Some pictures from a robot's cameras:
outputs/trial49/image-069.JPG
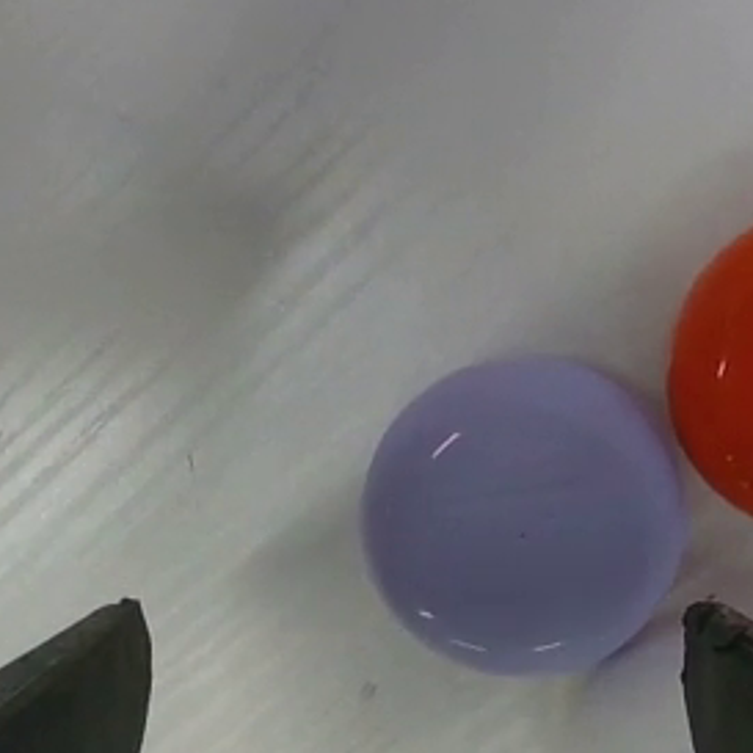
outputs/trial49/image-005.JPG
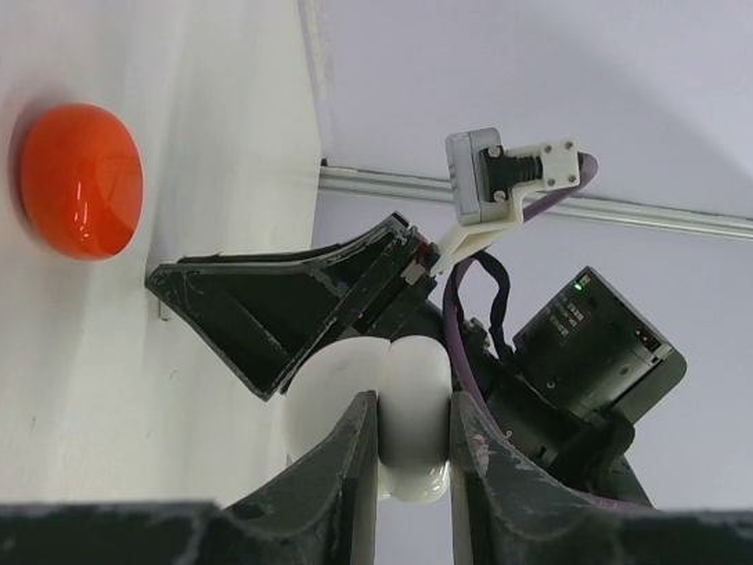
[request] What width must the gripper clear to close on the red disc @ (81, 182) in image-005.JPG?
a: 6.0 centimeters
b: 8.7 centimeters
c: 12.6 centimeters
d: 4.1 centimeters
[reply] d
